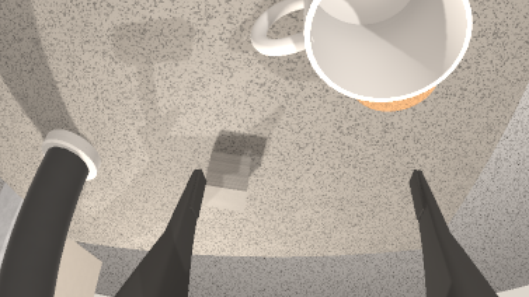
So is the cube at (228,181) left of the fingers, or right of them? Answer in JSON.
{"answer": "left"}
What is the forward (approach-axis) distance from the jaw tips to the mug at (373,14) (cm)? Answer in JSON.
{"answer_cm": 14.6}
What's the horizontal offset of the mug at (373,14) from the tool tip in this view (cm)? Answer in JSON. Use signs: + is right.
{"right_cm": 5.1}
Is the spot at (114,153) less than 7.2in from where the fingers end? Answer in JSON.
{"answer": false}
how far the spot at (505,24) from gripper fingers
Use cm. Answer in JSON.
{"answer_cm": 23.1}
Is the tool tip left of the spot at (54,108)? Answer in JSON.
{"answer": false}
